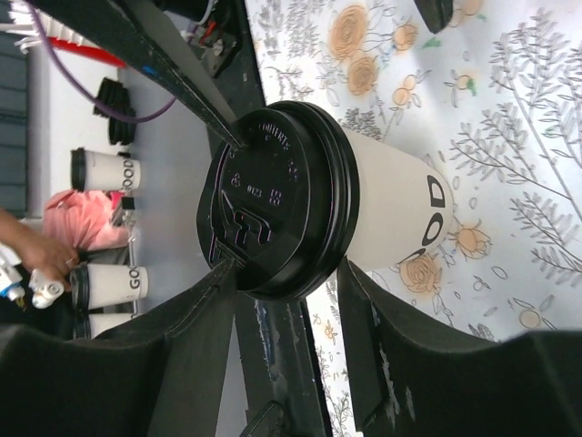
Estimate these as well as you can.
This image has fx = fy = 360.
**fingertips to the black lid at pixel (279, 205) under 0.7 inches?**
No.

